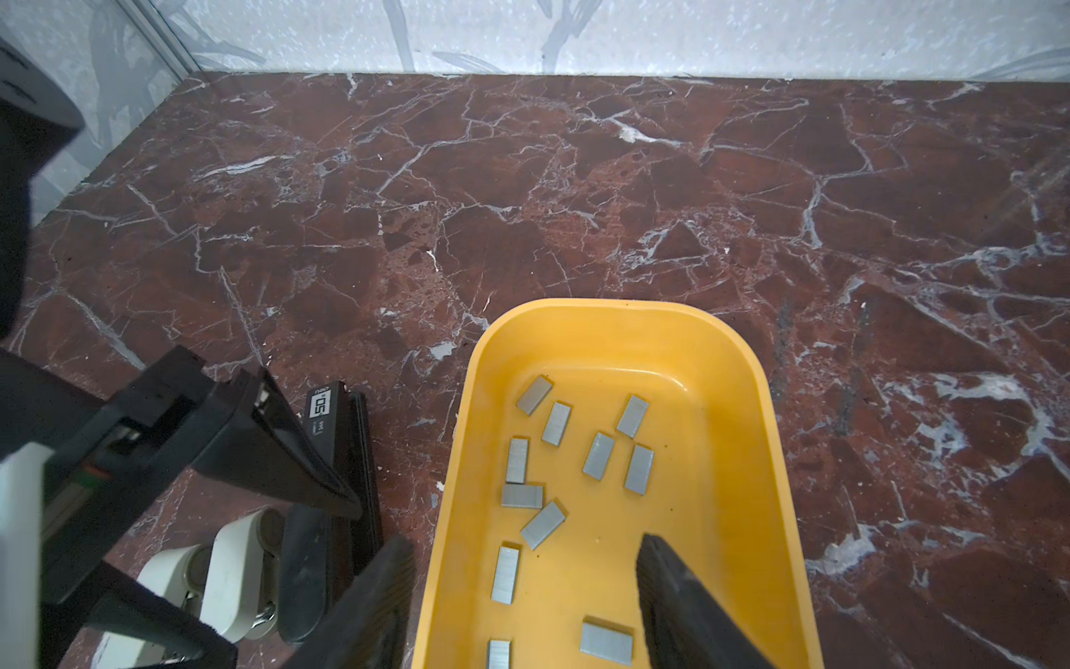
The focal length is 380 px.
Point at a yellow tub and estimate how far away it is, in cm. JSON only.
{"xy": [607, 306], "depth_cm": 23.5}
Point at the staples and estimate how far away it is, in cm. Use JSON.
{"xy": [599, 455], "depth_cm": 24.7}
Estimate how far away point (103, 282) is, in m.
0.39
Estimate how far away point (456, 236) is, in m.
0.36
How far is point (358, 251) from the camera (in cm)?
36.9
